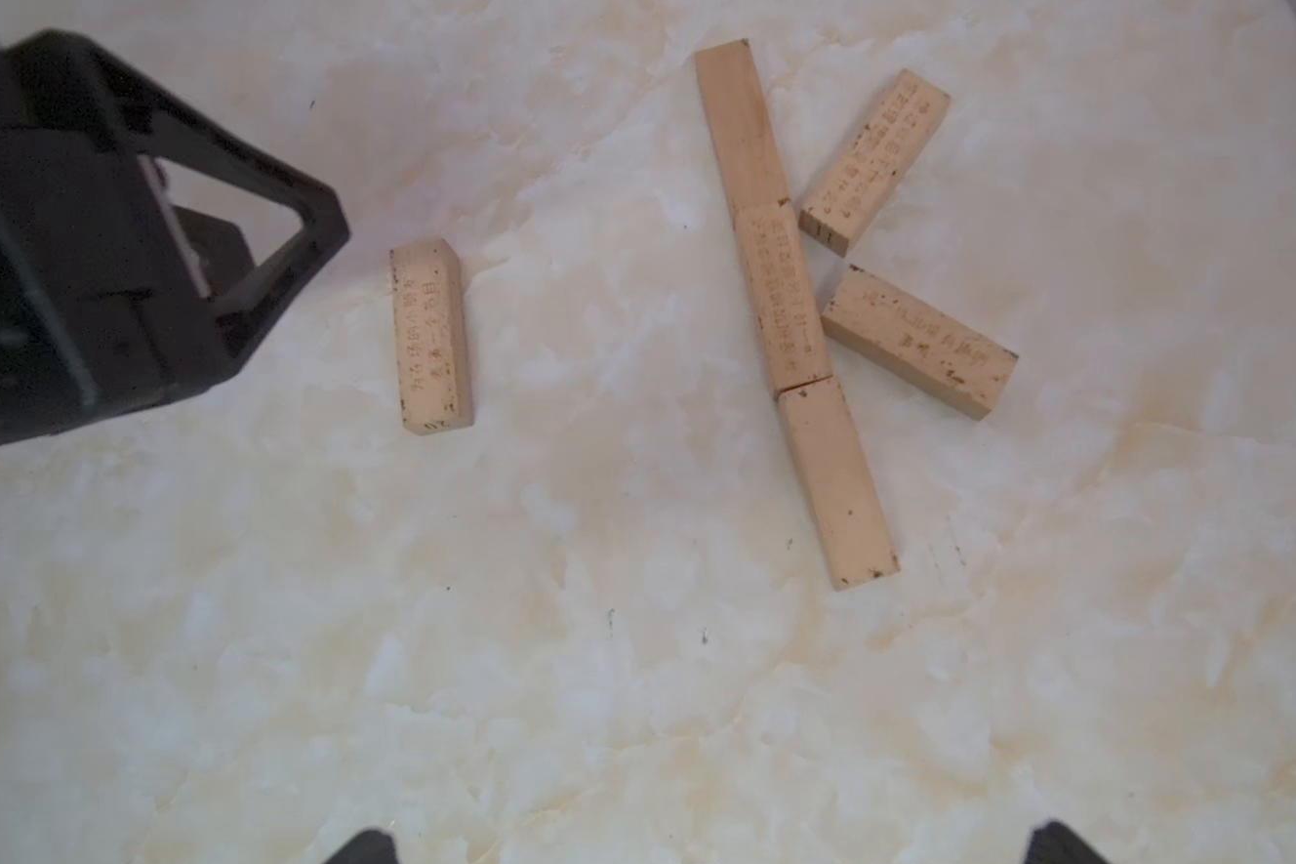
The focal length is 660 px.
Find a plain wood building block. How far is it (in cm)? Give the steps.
Pixel: (429, 302)
Edge pixels: (422, 241), (439, 432)
Span in the image = √((439 − 422)² + (432 − 241)²) = 192 px
Real span ≈ 7.9 cm
Distance from the camera = focal length × real span / span in the image = 660 × 7.9 / 192 = 27.2 cm
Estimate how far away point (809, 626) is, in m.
0.259
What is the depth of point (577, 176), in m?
0.299
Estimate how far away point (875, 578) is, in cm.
24.7
